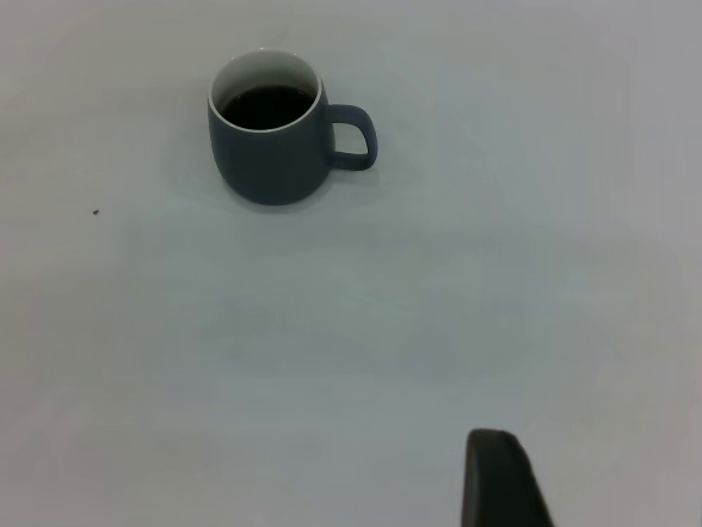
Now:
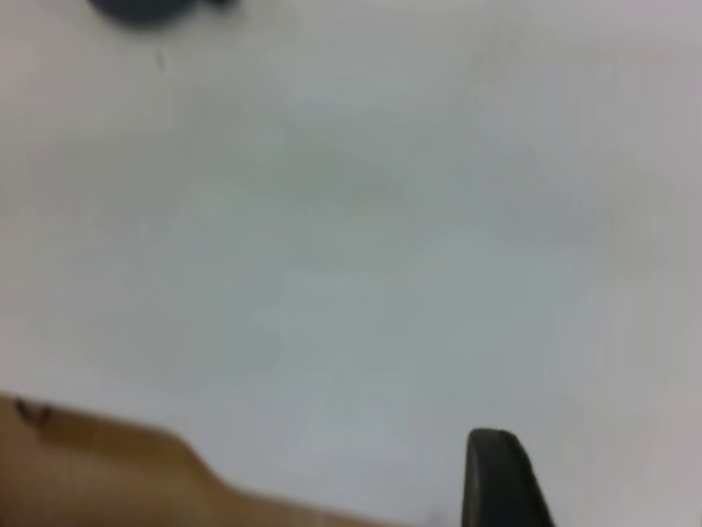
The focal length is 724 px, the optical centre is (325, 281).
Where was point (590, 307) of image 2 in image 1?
[496, 376]
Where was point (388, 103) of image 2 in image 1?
[295, 220]
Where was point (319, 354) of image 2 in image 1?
[252, 449]
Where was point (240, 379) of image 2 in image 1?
[177, 483]
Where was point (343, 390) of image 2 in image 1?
[278, 481]
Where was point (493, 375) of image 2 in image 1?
[419, 449]
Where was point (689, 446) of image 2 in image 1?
[607, 493]
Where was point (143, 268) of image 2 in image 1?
[76, 387]
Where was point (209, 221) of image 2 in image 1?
[139, 337]
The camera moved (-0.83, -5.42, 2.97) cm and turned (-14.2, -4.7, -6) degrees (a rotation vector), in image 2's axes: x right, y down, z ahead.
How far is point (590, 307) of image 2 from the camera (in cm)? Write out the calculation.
Same point in image 1: (496, 376)
Lens distortion: small
Without the rotation = (496, 376) rotated by (14.2, 4.7, 6) degrees = (558, 217)
Disparity in y = 217 − 307 = -90 px
Pixels from centre = 217 − 281 = -64 px
Depth = (focal length × move down − pixels from centre × move ahead) / disparity = (724 × (-5.42) − (-64) × 2.97) / (-90) = (-3924.08 − (-190.08)) / (-90) = -3734 / (-90) = 41.5 cm
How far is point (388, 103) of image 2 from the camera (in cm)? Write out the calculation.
Same point in image 1: (295, 220)
Lens distortion: small
Without the rotation = (295, 220) rotated by (14.2, 4.7, 6) degrees = (371, 32)
Disparity in y = 32 − 103 = -71 px
Pixels from centre = 32 − 281 = -249 px
Depth = (focal length × move down − pixels from centre × move ahead) / disparity = (724 × (-5.42) − (-249) × 2.97) / (-71) = (-3924.08 − (-739.53)) / (-71) = -3184.55 / (-71) = 44.9 cm
